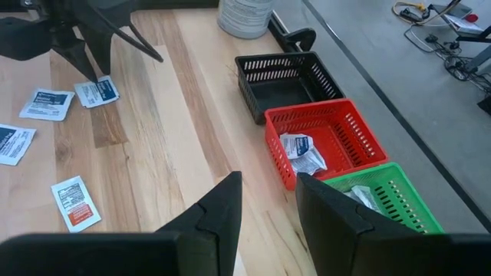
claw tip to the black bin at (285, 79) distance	38.0cm.
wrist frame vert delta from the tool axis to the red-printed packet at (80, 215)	Down by 12.1cm.
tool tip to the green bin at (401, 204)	31.3cm.
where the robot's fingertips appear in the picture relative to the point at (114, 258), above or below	Above.
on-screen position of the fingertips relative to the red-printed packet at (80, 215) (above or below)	Above.
